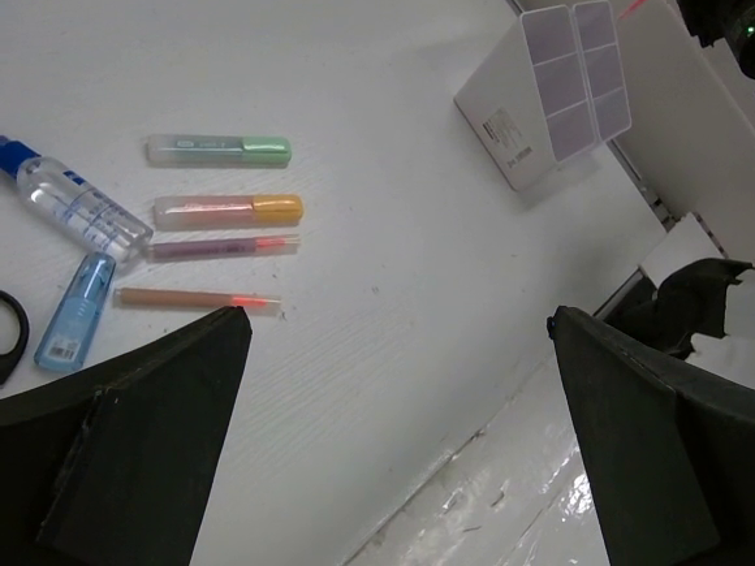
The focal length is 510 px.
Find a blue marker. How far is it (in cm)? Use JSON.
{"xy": [68, 338], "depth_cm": 32.6}
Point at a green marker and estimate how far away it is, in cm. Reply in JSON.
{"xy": [169, 150], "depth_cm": 40.8}
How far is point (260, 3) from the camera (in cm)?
52.0
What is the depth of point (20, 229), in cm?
34.4
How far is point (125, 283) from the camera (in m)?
0.365
